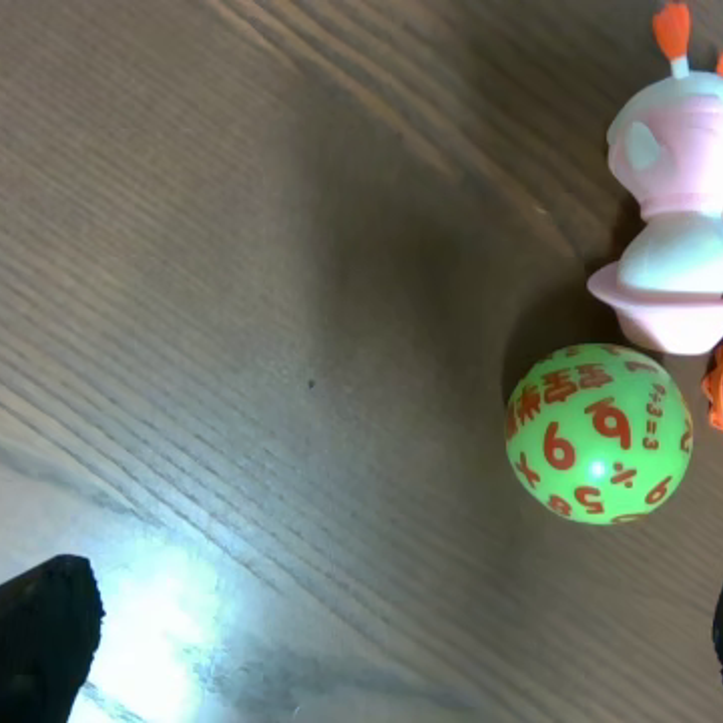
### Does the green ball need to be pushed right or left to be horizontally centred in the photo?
Left.

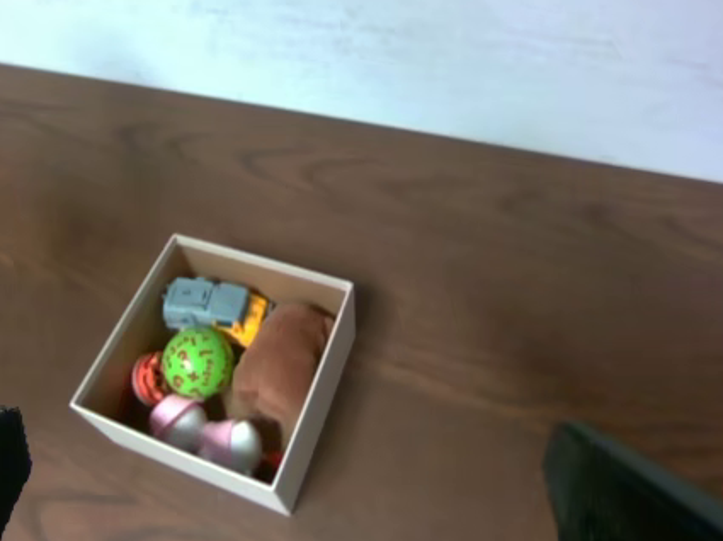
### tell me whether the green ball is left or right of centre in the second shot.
Left.

